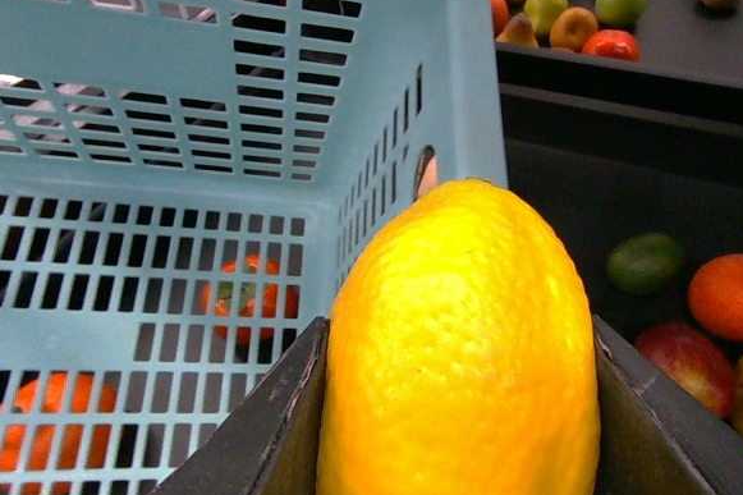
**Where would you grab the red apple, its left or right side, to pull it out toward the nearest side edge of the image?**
right

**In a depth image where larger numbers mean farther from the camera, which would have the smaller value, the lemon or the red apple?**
the lemon

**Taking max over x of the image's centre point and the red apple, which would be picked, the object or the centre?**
the object

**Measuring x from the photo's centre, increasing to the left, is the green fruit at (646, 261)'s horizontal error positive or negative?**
negative

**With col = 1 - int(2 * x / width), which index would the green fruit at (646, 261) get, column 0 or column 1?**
column 0

